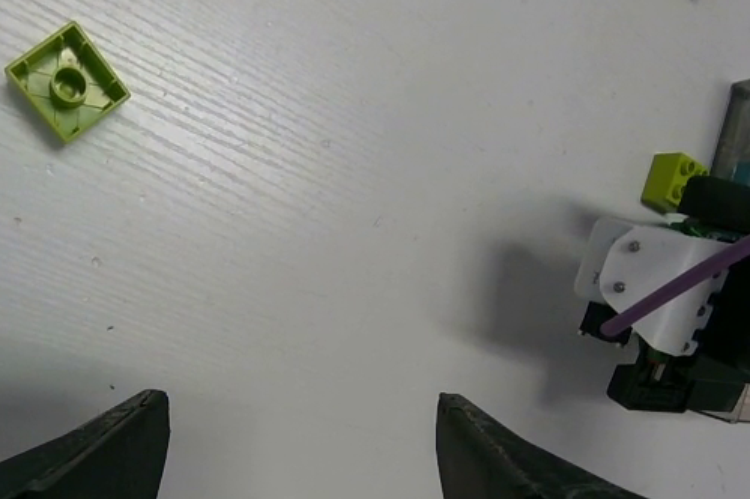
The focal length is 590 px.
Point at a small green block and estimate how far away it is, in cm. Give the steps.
Location: (63, 77)
Edges: (35, 107), (102, 56)
Span in pixels = sqrt((102 - 35)**2 + (107 - 56)**2) = 84 px
Real span ~ 3.2 cm
Distance from the camera = focal length * real span / span in pixels = 590 * 3.2 / 84 = 22.5 cm
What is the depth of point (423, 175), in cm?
31.9
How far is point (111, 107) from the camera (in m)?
0.23
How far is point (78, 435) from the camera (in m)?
0.11
